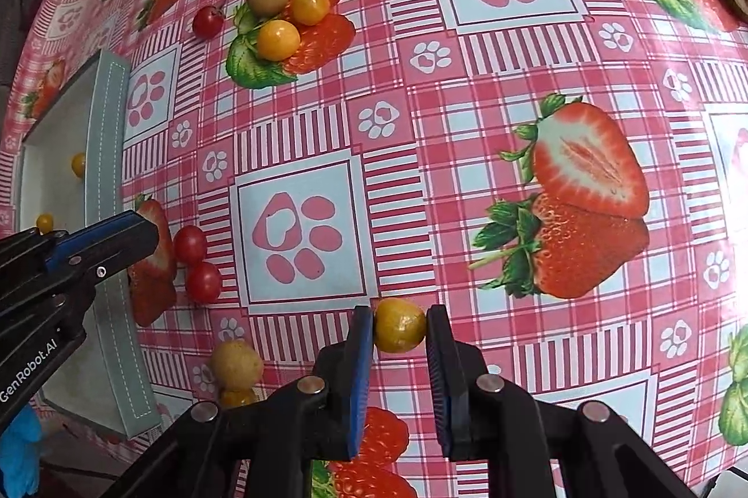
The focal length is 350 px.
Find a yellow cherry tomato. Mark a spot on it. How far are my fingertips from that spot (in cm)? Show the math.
Where the fingertips would meet: pixel (400, 326), depth ≈ 12.9 cm
Yellow cherry tomato: pixel (399, 326), depth ≈ 11.3 cm
Ahead = object depth - fingertip depth = 11.3 - 12.9 = -1.6 cm
Right of the fingertips ≈ 0.0 cm
Down from the fingertips ≈ -0.4 cm
Total distance = √(ahead² + right² + down²) = √((-1.6)² + 0.0² + (-0.4)²) = 1.6 cm
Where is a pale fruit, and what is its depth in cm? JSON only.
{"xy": [236, 362], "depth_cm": 14.6}
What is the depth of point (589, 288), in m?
0.133
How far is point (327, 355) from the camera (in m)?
0.094
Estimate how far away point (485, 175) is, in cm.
14.7
